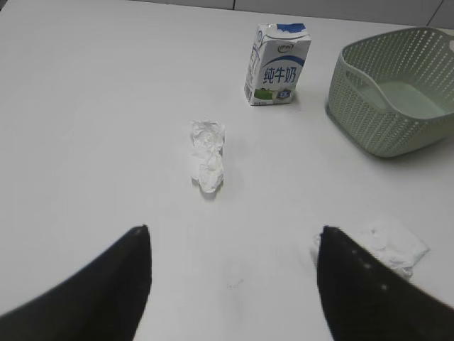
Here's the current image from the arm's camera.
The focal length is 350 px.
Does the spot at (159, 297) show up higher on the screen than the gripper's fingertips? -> no
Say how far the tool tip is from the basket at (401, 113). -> 34.0 cm
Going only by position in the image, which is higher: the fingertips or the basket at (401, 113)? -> the basket at (401, 113)
